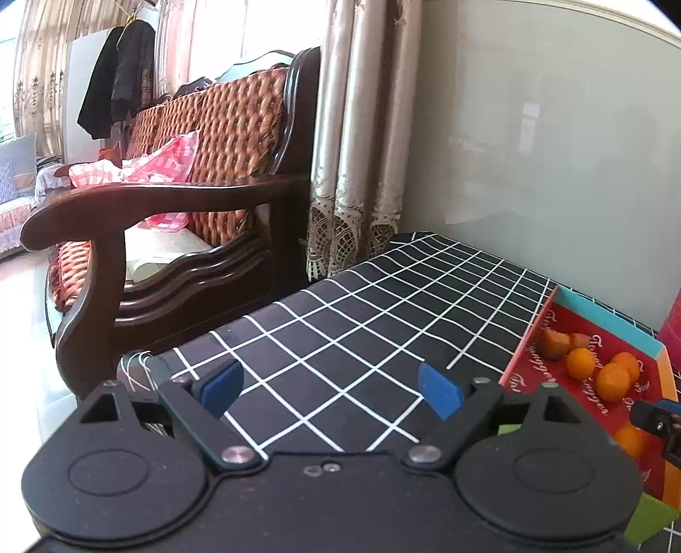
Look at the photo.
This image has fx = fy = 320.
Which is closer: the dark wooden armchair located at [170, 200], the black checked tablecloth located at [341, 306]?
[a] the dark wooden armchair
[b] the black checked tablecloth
b
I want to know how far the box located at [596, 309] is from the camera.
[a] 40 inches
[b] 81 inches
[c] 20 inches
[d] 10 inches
d
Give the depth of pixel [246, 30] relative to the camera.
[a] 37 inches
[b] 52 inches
a
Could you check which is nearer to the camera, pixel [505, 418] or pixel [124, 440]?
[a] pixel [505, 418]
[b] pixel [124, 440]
b
